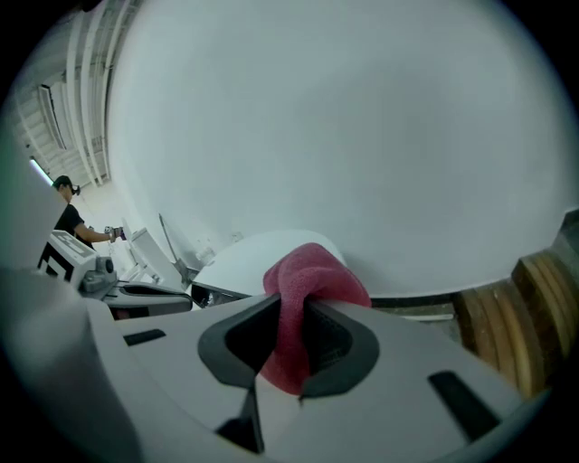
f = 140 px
(1) Which lies at the greater depth: the spot at 293,302 or the spot at 373,156?
Solution: spot at 373,156
(2) Which lies at the greater depth: the spot at 166,194 or the spot at 412,264?
Solution: spot at 166,194
(3) Which lies at the greater depth: the spot at 251,152 or the spot at 175,222?
Solution: spot at 175,222
(4) 20 centimeters — is the spot at 282,239 closer than that to the camera?
Solution: Nope.
(5) Measure the straight-line distance from the spot at 373,156 to the spot at 251,152. Give it in cm. Just the number.
Solution: 32.2
(6) What's the distance between the spot at 293,302 and the spot at 175,222 (cm)? Just the number.
Solution: 112.3
